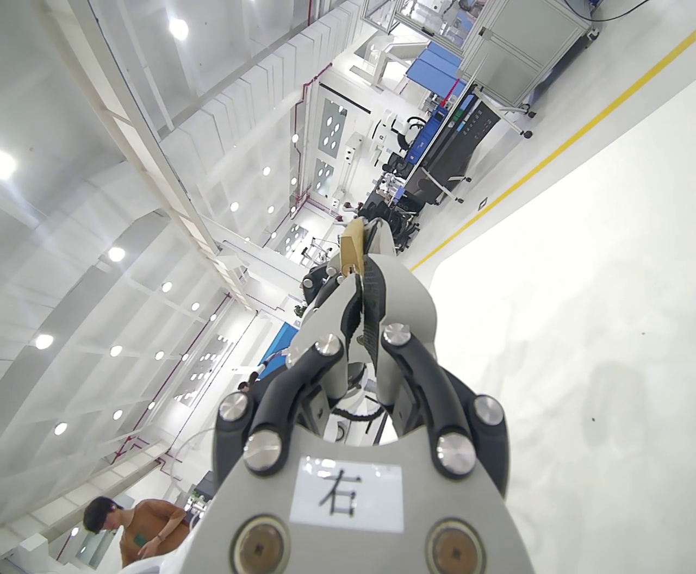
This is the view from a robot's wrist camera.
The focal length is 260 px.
Seen from the camera, the point at (159,309) lies further off than the point at (423,30) by about 6.6 feet.
The camera is separated from the point at (205,257) by 16.5 feet.
From where the picture was taken, the point at (577,97) is about 5.8 feet away.
The 3D distance between the point at (159,309) and the point at (109,352) comes to 3.3 feet.
The camera is separated from the point at (220,30) by 10.2 feet.
The distance between the camera and the point at (109,352) comes out to 12.2 feet.
The vector from the point at (220,30) to the point at (577,97) has a length of 13.1 feet.
